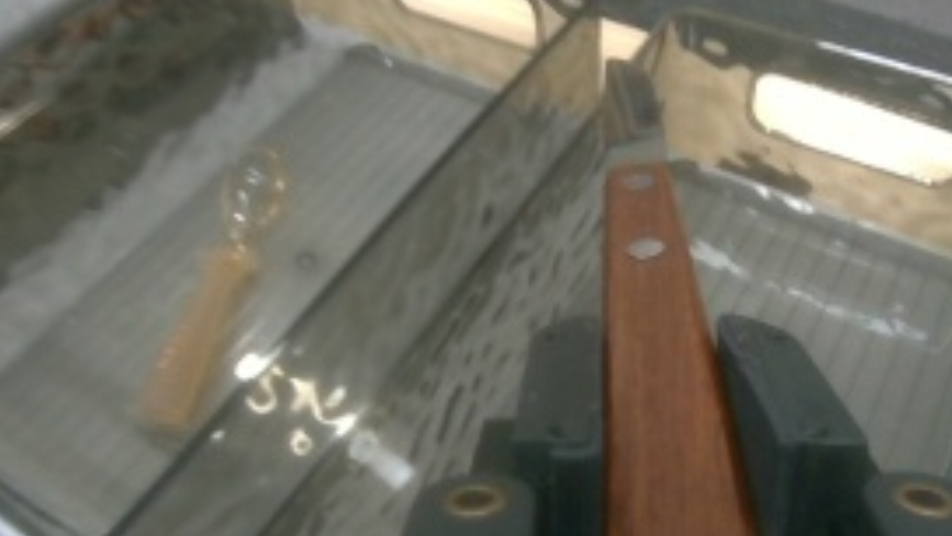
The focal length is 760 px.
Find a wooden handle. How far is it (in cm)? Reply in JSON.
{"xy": [180, 373], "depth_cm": 28.9}
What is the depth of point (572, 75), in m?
0.303
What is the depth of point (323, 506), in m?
0.197
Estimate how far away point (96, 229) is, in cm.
31.7
